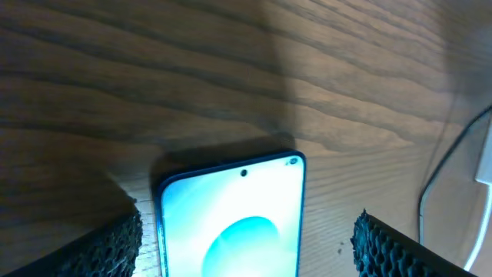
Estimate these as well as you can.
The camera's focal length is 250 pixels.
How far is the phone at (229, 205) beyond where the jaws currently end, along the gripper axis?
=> Approximately 15 mm.
